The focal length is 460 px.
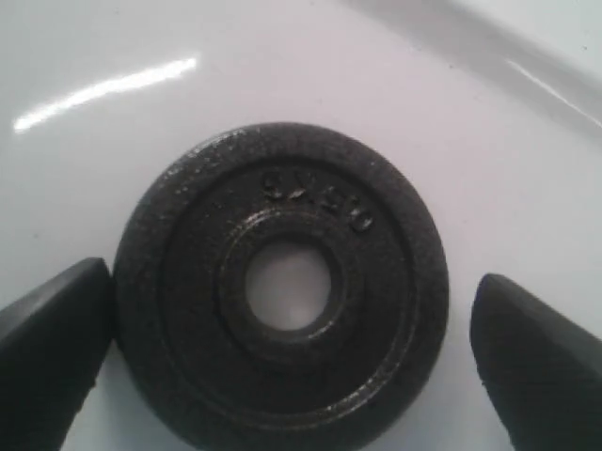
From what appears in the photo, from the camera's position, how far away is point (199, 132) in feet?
0.436
